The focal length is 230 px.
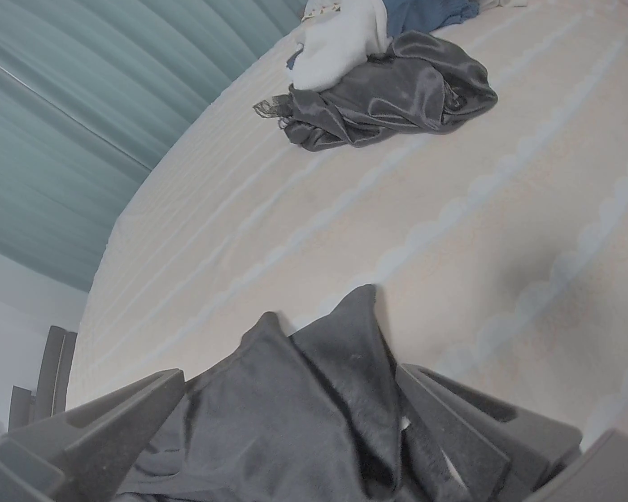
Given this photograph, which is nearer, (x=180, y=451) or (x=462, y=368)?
(x=462, y=368)

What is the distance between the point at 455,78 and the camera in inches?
6.67

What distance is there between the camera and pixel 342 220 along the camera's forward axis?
0.670ft

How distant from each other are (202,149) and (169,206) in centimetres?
20.3

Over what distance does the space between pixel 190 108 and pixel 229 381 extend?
1511 millimetres

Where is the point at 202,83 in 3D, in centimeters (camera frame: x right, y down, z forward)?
(-61.0, -97.6, 106.8)

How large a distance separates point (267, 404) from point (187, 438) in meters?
0.11

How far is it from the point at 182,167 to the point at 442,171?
0.72 metres

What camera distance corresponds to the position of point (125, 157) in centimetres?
114.0

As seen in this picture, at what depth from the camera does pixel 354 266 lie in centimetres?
17.7

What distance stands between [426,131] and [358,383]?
8.38 inches

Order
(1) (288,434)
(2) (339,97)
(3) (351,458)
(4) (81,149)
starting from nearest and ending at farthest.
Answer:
(3) (351,458) < (1) (288,434) < (2) (339,97) < (4) (81,149)

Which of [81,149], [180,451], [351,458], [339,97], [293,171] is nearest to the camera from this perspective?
[351,458]

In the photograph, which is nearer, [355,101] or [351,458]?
[351,458]

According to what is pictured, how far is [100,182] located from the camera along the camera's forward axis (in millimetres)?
1155

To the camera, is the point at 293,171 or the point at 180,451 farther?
the point at 293,171

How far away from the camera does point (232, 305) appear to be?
22.9 cm

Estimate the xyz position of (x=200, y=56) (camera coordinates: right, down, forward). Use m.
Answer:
(-0.592, -1.089, 0.959)

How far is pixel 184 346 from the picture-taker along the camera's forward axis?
0.24 m

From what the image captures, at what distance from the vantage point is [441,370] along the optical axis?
0.380ft

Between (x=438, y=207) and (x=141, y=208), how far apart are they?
994 mm

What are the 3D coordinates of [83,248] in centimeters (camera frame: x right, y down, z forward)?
(-194.3, -2.9, 139.7)

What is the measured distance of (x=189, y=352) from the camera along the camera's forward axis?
23.3 cm
